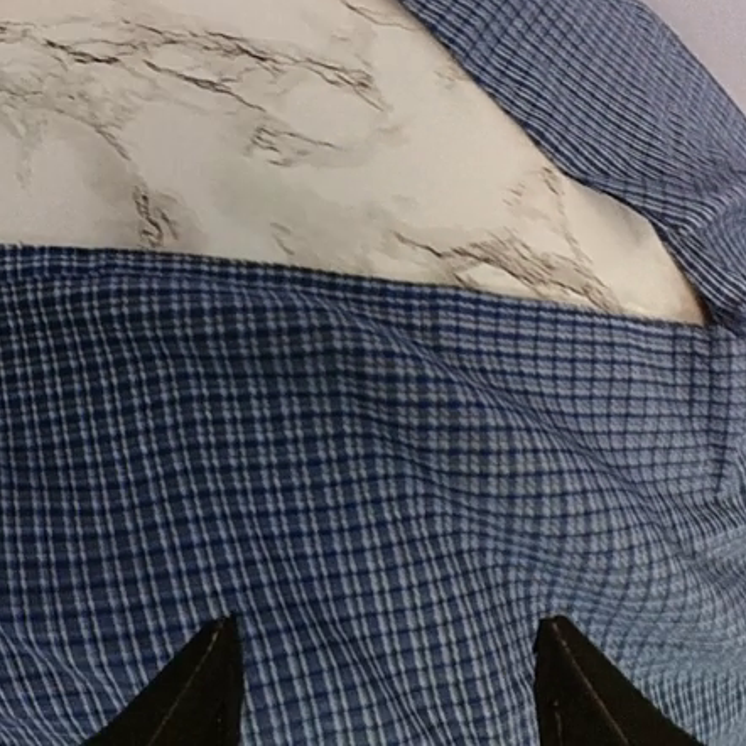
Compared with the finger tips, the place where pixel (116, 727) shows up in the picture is lower.
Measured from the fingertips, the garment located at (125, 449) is 9.6cm away.
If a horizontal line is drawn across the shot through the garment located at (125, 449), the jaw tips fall below it.
